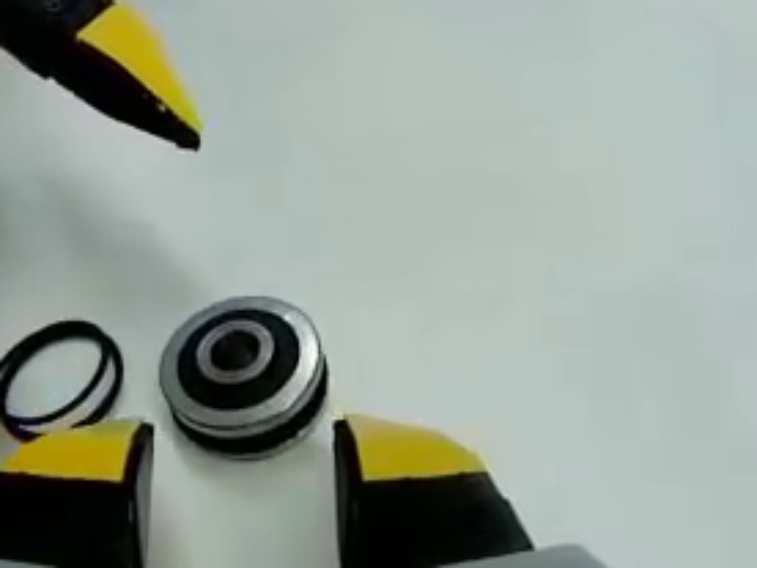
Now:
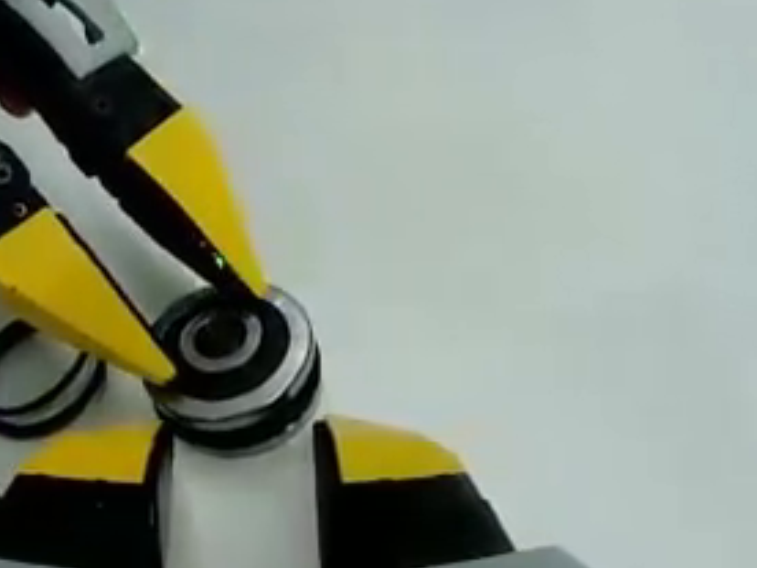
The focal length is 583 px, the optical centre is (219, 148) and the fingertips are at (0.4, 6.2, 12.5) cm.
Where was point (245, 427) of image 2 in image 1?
[256, 434]
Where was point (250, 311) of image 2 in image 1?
[263, 325]
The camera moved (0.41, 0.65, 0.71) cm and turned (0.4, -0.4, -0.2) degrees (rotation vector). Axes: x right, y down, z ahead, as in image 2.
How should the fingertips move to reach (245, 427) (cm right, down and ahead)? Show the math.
Match in image 1: (256, 434)
Lens distortion: too large to triangulate
Estimated depth ≈ 11.7 cm
Right of the camera ≈ 0.6 cm
Down from the camera ≈ 6.1 cm
Offset = (right, down, depth) - fingertips = (0.6, 6.1, 11.7) - (0.4, 6.2, 12.5) = (0.2, -0.1, -0.8) cm
Would closing now pinch that exact spot? yes
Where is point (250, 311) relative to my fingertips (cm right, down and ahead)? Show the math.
Match in image 1: (263, 325)
Lens distortion: too large to triangulate
Estimated depth ≈ 13.3 cm
Right of the camera = (x - centre x) · depth / focal length = (250 - 219) · 13.3 / 583 = 0.7 cm
Down from the camera = (y - centre y) · depth / focal length = (311 - 148) · 13.3 / 583 = 3.7 cm
Offset = (right, down, depth) - fingertips = (0.7, 3.7, 13.3) - (0.4, 6.2, 12.5) = (0.3, -2.5, 0.8) cm
Would closing now pinch that exact spot? no
